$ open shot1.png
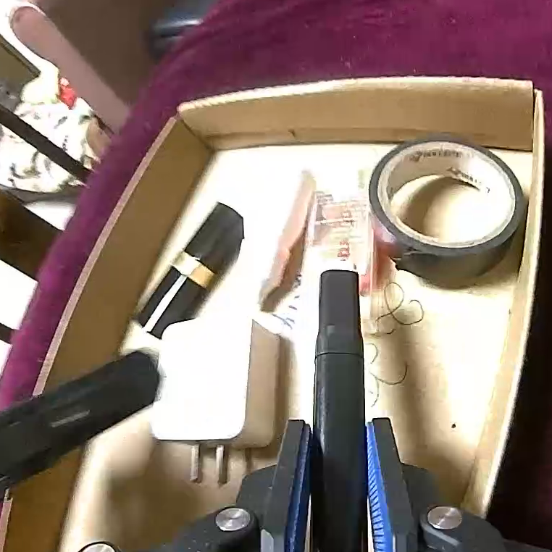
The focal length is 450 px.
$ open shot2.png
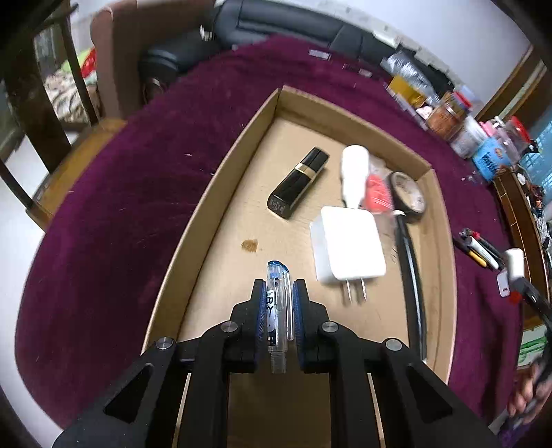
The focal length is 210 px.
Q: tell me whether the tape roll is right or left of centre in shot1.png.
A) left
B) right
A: B)
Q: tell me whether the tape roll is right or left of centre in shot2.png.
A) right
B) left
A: A)
